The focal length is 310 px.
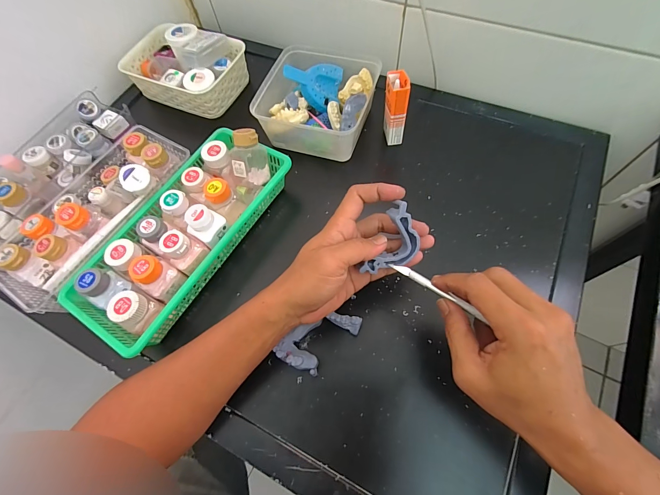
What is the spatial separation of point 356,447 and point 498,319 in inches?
8.13

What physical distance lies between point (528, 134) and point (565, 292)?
10.03 inches

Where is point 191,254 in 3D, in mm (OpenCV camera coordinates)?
(-169, 9, 381)

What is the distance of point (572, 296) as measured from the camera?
0.372 meters

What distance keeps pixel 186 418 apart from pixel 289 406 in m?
0.105

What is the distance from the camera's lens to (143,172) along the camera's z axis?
1.279 feet

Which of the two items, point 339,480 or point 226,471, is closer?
point 339,480

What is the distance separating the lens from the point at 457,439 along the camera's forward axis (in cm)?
32.1

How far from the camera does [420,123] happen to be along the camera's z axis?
0.502 metres

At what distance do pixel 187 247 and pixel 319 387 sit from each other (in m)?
0.221

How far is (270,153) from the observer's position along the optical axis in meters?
0.427

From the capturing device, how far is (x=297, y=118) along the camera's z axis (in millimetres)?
466

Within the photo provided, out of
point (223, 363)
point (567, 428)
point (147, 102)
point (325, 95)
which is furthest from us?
point (147, 102)

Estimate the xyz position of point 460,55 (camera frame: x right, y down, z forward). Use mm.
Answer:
(203, -300, 488)

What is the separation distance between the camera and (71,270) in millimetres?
366

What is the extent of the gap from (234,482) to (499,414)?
1.377 feet

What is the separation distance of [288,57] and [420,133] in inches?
9.59

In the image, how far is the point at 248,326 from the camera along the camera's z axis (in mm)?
300

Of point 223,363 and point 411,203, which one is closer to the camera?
point 223,363

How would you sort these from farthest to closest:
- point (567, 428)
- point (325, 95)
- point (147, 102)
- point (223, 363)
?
1. point (147, 102)
2. point (325, 95)
3. point (223, 363)
4. point (567, 428)

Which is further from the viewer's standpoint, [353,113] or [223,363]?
[353,113]

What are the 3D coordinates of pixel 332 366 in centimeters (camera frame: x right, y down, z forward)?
(0.3, 13.6, 35.9)

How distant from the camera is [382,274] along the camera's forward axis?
1.113 feet
